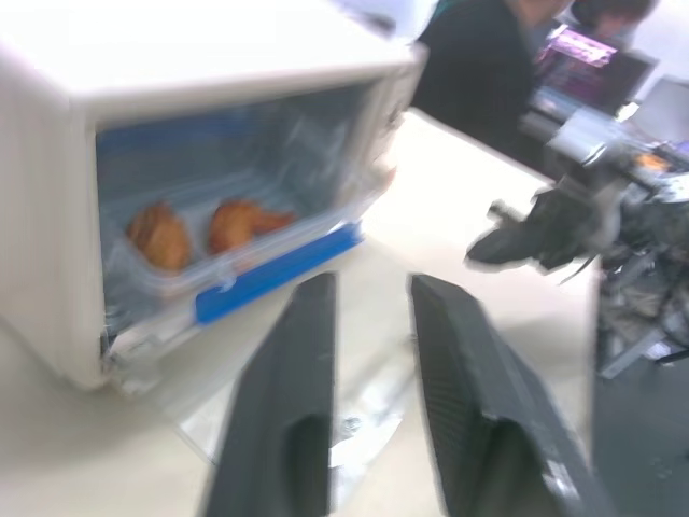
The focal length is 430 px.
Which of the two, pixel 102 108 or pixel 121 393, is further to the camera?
pixel 121 393

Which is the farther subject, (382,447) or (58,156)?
(382,447)

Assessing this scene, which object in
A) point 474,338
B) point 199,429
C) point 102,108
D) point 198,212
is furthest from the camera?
point 198,212

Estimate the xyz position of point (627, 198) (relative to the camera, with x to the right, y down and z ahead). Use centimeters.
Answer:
(21.5, -4.7, 31.9)

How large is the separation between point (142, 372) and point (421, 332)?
8.65 inches

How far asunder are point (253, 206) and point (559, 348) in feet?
1.049

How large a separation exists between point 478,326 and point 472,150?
2.462 ft

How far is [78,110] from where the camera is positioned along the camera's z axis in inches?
5.82

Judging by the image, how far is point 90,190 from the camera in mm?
171

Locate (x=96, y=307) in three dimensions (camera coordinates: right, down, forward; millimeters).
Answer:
(-123, 24, 209)

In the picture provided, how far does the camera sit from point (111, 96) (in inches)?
5.98

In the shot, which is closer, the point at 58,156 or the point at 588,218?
the point at 58,156

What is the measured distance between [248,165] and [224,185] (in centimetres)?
4.0

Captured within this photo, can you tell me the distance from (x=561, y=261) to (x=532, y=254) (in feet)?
0.096

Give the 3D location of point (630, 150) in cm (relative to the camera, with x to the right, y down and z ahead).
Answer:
(20.4, -7.9, 30.0)

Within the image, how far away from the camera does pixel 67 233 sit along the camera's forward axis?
0.177 m

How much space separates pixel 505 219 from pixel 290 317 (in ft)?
0.994

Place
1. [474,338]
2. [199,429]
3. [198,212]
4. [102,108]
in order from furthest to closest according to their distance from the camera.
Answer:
[198,212] > [199,429] > [102,108] > [474,338]

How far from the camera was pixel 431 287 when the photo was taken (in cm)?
8.6

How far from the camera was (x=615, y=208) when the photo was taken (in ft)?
1.035

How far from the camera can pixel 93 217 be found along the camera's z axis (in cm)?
18.0

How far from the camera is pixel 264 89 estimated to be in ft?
0.687

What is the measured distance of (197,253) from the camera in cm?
31.1
